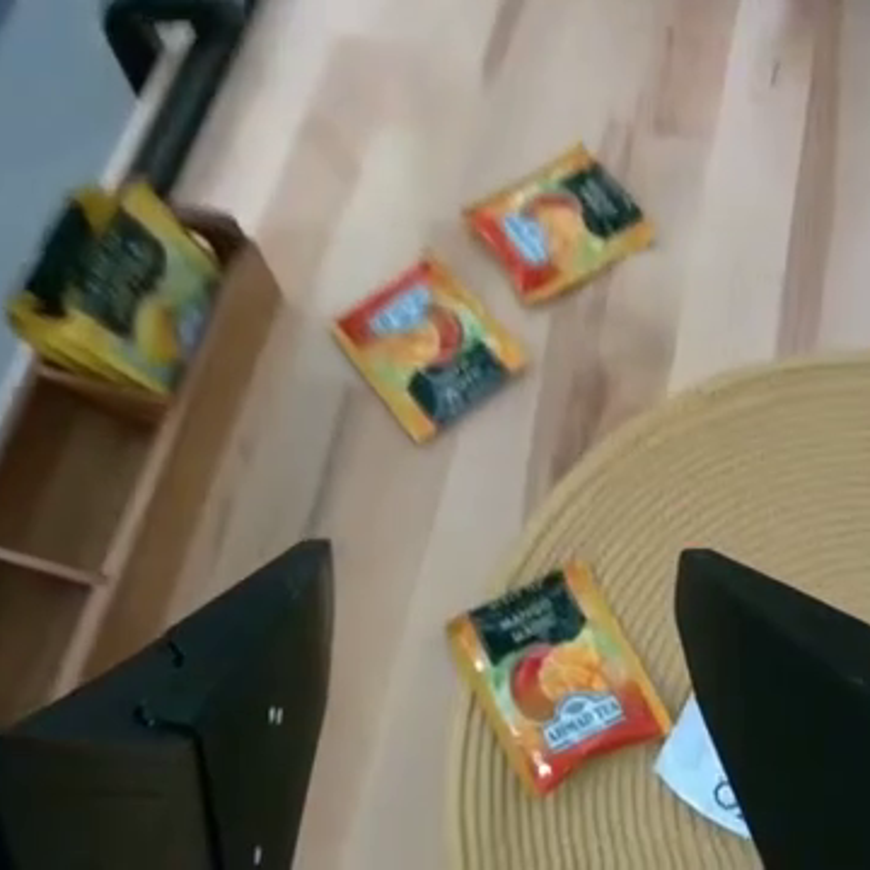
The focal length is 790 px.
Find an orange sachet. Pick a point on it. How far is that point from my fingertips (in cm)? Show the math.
Where the fingertips would meet: at (516, 579), depth ≈ 11.0 cm
Orange sachet: at (552, 668), depth ≈ 31.3 cm
Ahead = object depth - fingertip depth = 31.3 - 11.0 = 20.3 cm
Right of the fingertips ≈ 3.3 cm
Down from the fingertips ≈ 7.1 cm
Distance = sqrt(ahead^2 + right^2 + down^2) = sqrt(20.3^2 + 3.3^2 + 7.1^2) = 21.8 cm
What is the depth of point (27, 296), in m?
0.31
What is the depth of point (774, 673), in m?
0.08
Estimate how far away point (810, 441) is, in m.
0.34
